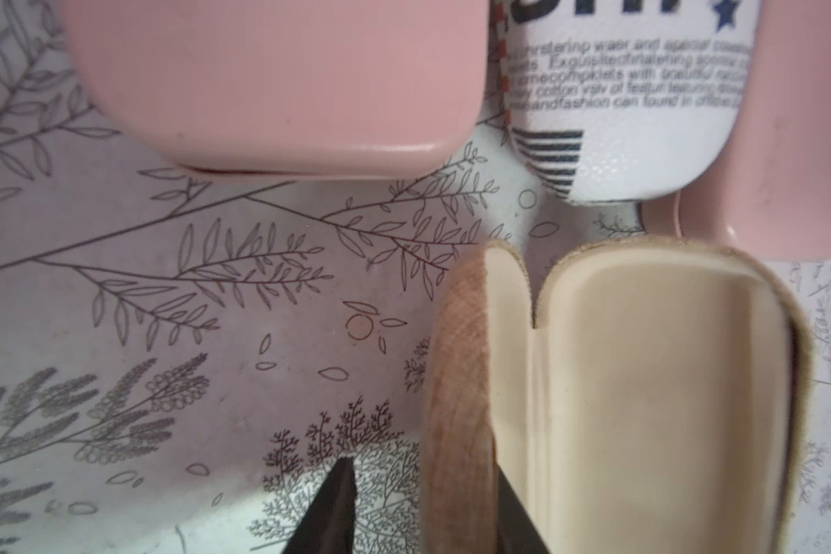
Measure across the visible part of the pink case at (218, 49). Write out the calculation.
Real size ≈ 6.5 cm
Endpoints: (69, 49), (485, 49)
Apparent size = 485 − 69 = 416 px
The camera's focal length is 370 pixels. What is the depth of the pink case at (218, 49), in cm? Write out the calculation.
Depth = focal length × real size ÷ apparent size = 370 × 6.5 ÷ 416 = 5.8 cm
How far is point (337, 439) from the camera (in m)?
0.107
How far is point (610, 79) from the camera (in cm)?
8.1
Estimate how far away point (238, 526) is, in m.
0.101
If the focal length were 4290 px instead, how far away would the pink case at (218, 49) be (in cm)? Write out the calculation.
Depth = focal length × real size ÷ apparent size = 4290 × 6.5 ÷ 416 = 67.0 cm
